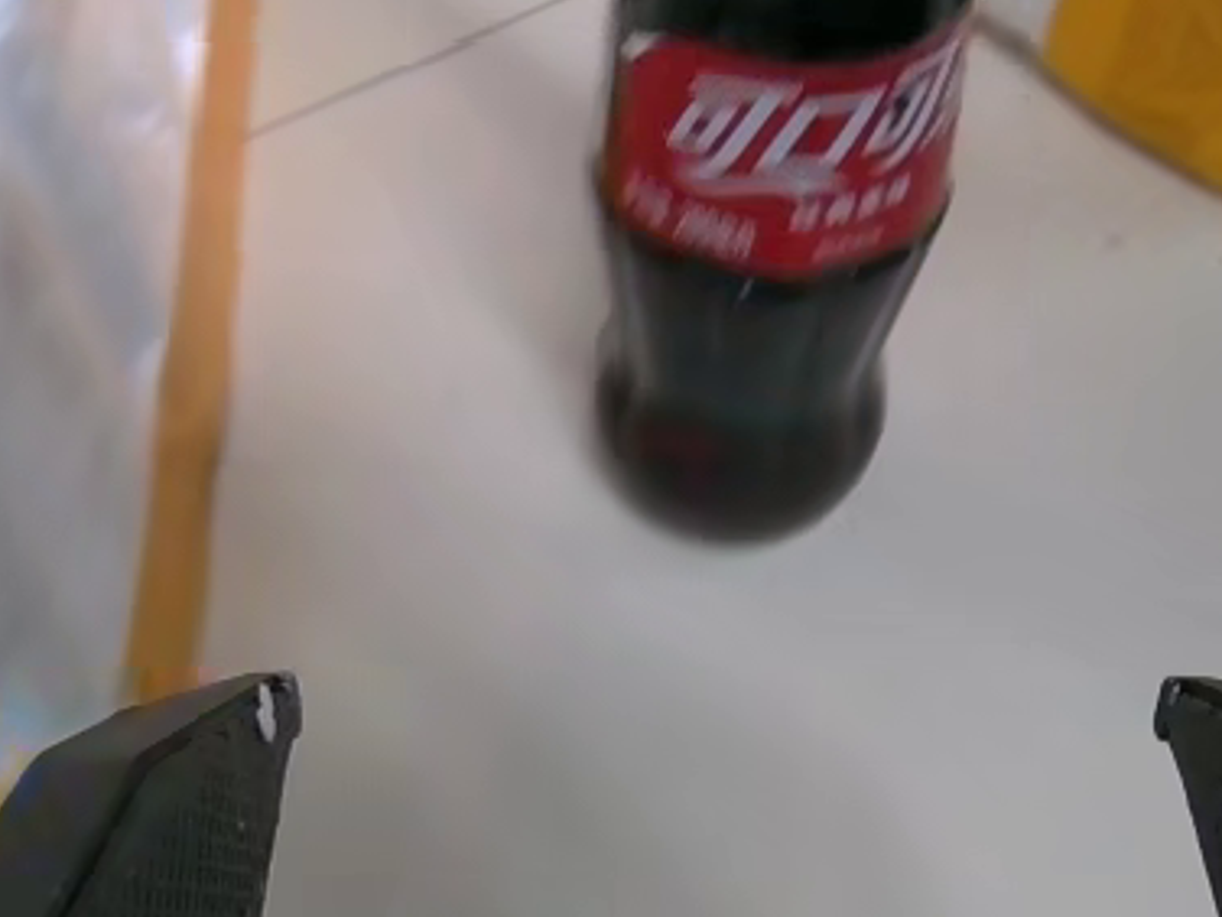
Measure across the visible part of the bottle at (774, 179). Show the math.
Physical size ≈ 5.2 cm
Endpoints: (600, 162), (946, 196)
Size in the image = √((946 − 600)² + (196 − 162)²) = 348 px
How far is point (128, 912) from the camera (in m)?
0.070
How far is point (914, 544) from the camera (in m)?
0.249
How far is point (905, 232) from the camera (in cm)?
19.1
